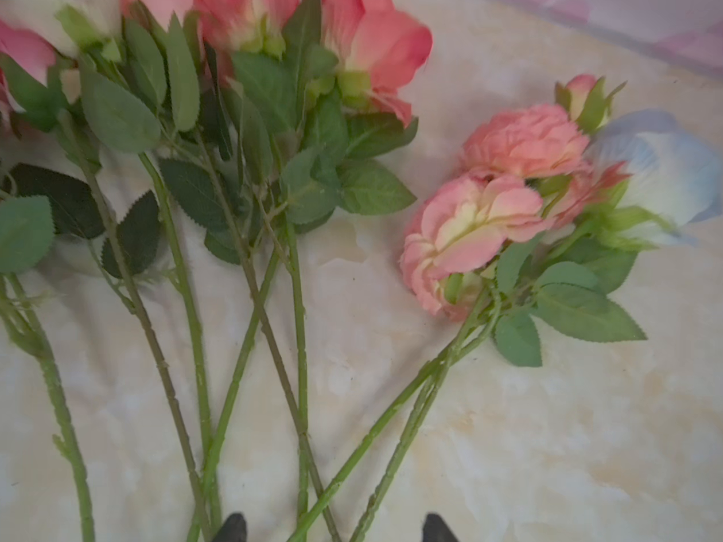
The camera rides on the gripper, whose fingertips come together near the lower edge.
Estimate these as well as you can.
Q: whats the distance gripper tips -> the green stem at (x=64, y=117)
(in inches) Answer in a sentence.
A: The separation between the fingertips and the green stem at (x=64, y=117) measures 9.5 in.
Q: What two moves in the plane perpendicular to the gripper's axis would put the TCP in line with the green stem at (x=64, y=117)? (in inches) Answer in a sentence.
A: The gripper should go 5.7 in to the left and 3.3 in up.
